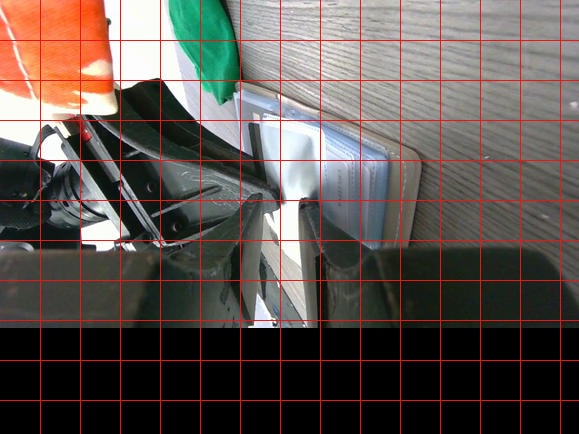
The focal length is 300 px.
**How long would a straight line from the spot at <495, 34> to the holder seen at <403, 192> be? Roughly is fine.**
roughly 0.05 metres

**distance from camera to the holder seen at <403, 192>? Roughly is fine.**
roughly 0.10 metres

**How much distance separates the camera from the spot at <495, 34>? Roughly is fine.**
roughly 0.07 metres

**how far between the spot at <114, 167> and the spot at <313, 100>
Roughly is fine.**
roughly 0.12 metres

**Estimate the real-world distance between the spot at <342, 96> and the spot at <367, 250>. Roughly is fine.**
roughly 0.07 metres

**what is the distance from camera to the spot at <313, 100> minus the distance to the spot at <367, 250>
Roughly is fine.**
roughly 0.06 metres

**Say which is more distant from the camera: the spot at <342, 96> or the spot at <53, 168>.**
the spot at <53, 168>

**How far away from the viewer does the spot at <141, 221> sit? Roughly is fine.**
roughly 0.18 metres

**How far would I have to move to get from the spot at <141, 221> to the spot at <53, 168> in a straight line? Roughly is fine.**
roughly 0.10 metres

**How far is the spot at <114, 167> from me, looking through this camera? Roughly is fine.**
roughly 0.17 metres

